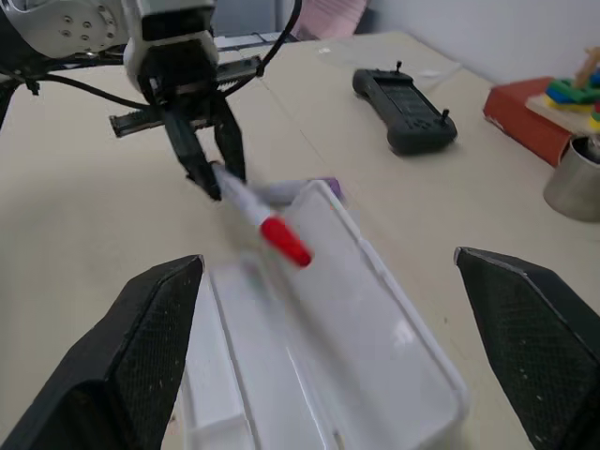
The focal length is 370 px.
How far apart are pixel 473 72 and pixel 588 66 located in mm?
303

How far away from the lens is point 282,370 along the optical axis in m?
0.262

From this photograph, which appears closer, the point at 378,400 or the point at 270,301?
the point at 378,400

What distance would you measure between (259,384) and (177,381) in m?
0.192

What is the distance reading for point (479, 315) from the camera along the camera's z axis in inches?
3.50

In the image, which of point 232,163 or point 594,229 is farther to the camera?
point 594,229

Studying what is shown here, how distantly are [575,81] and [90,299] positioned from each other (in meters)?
0.580

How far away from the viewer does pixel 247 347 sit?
0.898 feet

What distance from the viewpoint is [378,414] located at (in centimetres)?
21.6

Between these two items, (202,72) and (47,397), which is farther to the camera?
(202,72)

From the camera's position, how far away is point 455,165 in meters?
0.465

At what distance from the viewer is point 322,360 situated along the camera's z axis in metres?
0.262

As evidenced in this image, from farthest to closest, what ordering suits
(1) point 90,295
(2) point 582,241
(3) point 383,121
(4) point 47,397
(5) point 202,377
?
1. (3) point 383,121
2. (2) point 582,241
3. (1) point 90,295
4. (5) point 202,377
5. (4) point 47,397

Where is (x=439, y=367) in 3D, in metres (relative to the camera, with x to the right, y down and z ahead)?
(0.076, 0.075, 0.192)

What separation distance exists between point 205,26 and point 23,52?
15.5 cm

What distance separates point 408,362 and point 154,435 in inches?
6.68

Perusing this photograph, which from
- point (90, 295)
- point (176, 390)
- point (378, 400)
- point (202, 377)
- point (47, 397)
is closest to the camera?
point (47, 397)

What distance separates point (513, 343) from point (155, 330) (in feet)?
0.235

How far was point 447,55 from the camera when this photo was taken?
756 millimetres

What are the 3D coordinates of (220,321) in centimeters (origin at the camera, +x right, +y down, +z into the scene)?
(-5.8, 7.5, 29.1)

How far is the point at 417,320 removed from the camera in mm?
204

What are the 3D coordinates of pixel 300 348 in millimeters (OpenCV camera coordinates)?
(4, 91, 274)

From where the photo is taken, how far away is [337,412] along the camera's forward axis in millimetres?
241
